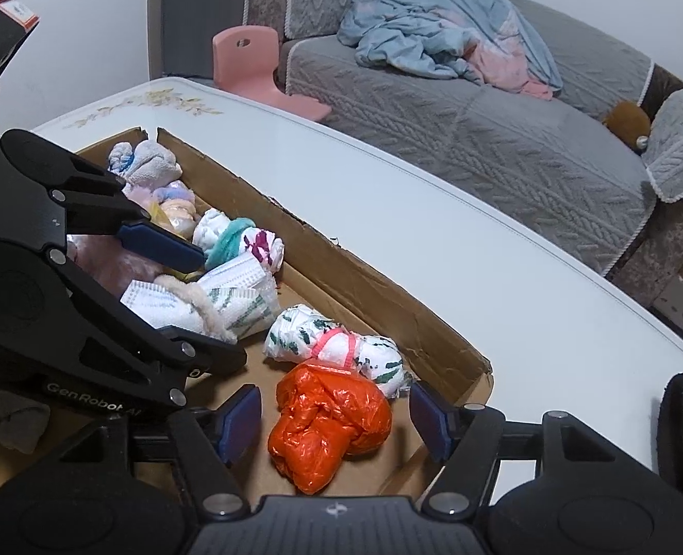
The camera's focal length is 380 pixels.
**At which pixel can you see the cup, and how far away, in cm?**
I can't tell, because I don't see any cup.

